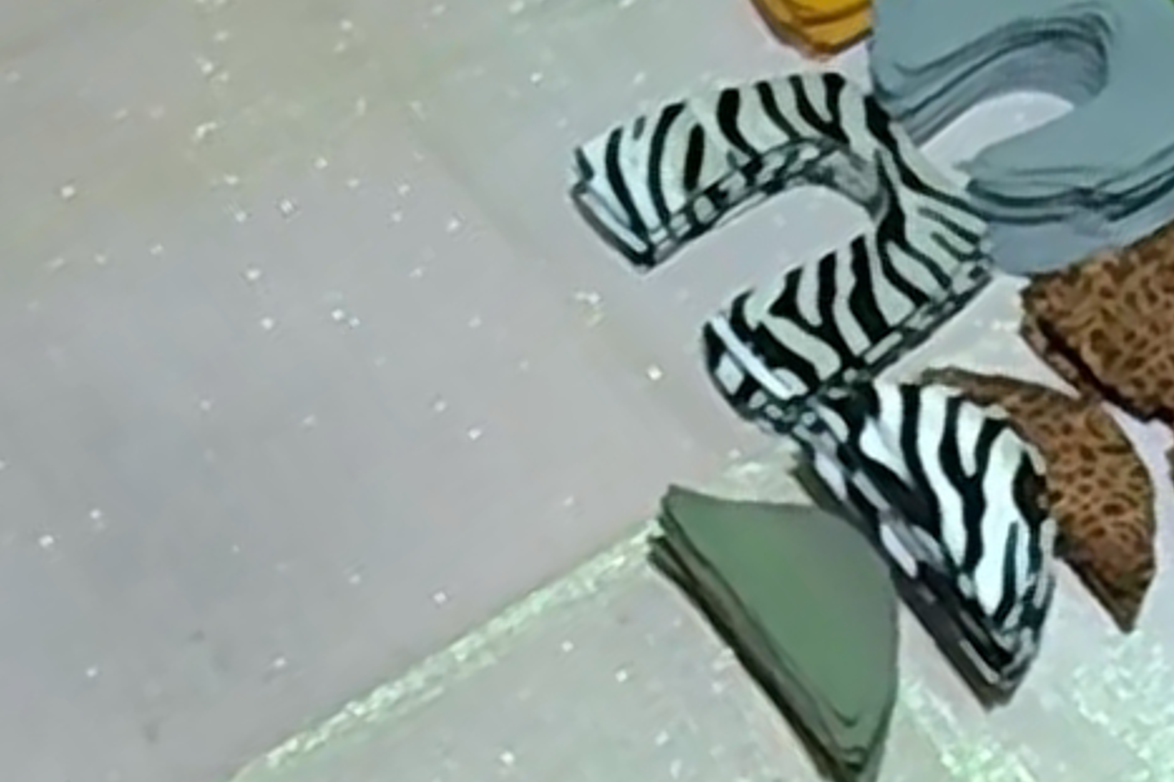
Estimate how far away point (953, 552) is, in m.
0.63
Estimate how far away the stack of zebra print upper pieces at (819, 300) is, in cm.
75.3
